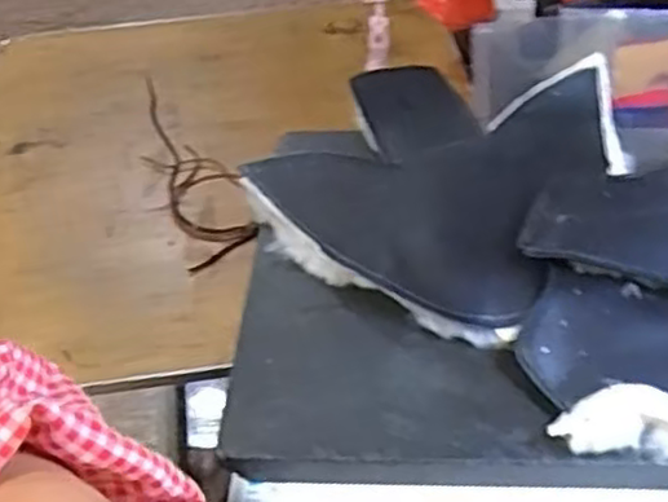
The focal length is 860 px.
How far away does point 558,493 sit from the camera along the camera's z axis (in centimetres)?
43.7

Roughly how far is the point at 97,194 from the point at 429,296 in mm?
575

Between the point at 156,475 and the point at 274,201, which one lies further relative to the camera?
the point at 274,201

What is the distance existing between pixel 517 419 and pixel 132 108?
0.77 m

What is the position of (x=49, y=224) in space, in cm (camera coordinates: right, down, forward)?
(-31.1, -2.9, 94.0)

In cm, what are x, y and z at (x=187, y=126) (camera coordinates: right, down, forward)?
(-17.5, -15.0, 103.1)

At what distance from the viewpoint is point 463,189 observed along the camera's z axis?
1.721 ft

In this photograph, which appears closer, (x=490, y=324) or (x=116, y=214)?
(x=490, y=324)

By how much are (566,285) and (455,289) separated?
0.198 feet

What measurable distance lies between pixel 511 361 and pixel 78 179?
66.9 centimetres

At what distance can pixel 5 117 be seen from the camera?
3.588 feet

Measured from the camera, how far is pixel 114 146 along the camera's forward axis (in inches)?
39.89

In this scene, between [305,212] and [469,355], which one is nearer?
[469,355]

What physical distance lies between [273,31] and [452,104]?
619 millimetres

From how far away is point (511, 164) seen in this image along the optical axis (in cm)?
53.7

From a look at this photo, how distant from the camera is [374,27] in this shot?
2.596 ft

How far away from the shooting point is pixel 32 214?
96.0 centimetres

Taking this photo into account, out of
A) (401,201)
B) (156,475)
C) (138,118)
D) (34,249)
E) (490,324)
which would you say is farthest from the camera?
(138,118)

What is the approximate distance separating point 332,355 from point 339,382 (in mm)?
20

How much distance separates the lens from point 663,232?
0.47 metres

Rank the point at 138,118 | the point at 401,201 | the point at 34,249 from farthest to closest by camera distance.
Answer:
the point at 138,118
the point at 34,249
the point at 401,201

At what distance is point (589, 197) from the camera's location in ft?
1.61

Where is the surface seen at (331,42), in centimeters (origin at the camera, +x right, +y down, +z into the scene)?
(-0.3, -28.0, 115.0)
